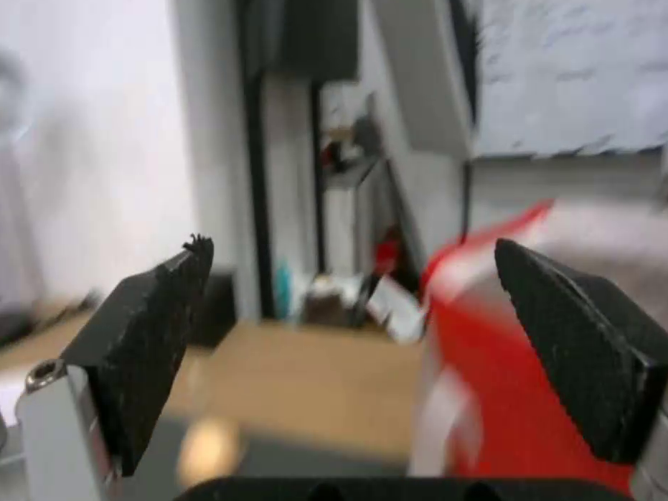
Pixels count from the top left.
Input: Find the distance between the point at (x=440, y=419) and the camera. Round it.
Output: The depth is 21 cm.
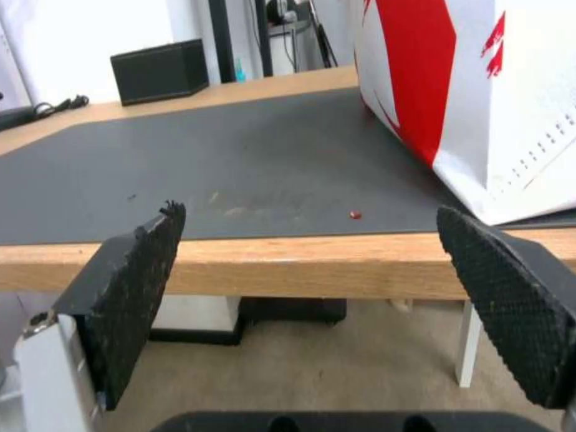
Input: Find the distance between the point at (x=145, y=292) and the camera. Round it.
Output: The depth is 10 cm.
